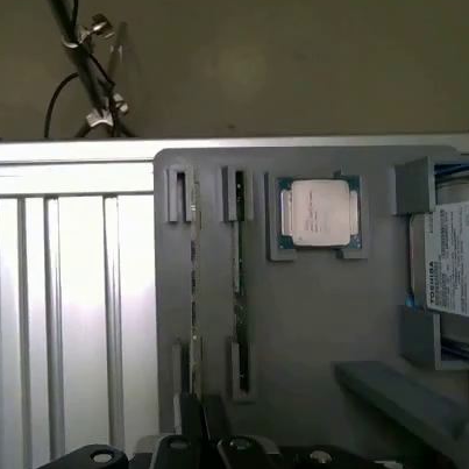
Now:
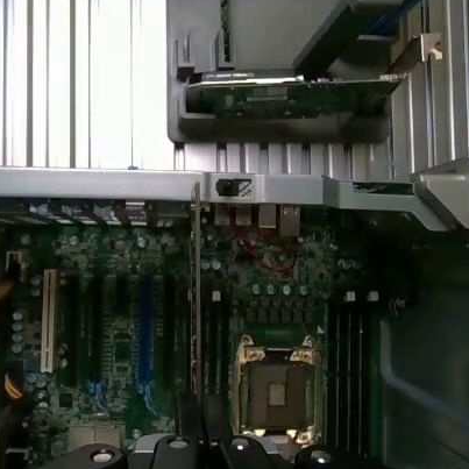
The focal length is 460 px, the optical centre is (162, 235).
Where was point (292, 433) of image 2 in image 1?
out of view
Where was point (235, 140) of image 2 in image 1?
out of view
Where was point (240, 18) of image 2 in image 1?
[261, 304]
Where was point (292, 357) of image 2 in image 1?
out of view
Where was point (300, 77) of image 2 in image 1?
out of view
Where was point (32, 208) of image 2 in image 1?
out of view
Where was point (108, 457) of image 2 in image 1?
on the gripper
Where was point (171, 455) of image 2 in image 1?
on the gripper
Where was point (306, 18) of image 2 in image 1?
[354, 300]
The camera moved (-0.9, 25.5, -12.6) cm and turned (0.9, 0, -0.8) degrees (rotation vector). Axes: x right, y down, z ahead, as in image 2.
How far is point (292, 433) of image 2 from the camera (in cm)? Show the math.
Same point in image 1: out of view, so can't triangulate
Depth by eye: about 39.7 cm
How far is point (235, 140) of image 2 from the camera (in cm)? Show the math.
Same point in image 1: out of view, so can't triangulate
Depth by eye: about 42.8 cm
